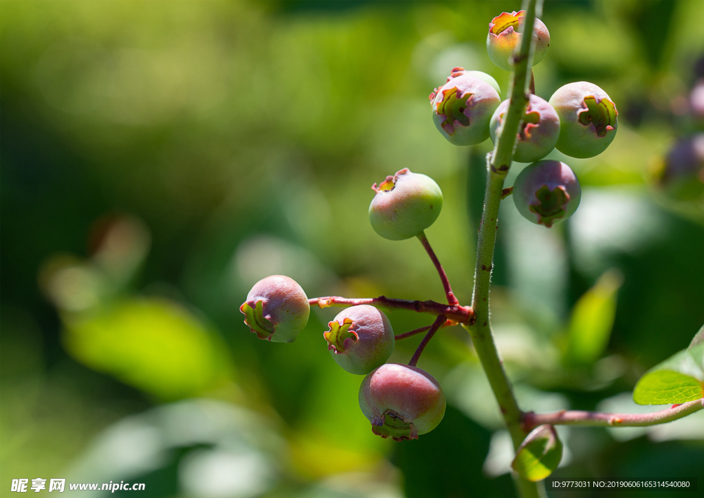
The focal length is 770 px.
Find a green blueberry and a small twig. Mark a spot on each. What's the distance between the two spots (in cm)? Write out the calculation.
Green blueberry: pixel (401, 402), depth ≈ 10.3 cm
Small twig: pixel (401, 304), depth ≈ 10.9 cm
Difference in the image plane ≈ 1.3 cm
Depth difference = 10.9 − 10.3 = 0.6 cm
Straight-line distance = √(difference in the image plane² + depth difference²) = √(1.3² + 0.6²) = 1.4 cm
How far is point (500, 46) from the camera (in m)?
0.11
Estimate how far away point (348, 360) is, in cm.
10.9
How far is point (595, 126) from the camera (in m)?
0.11
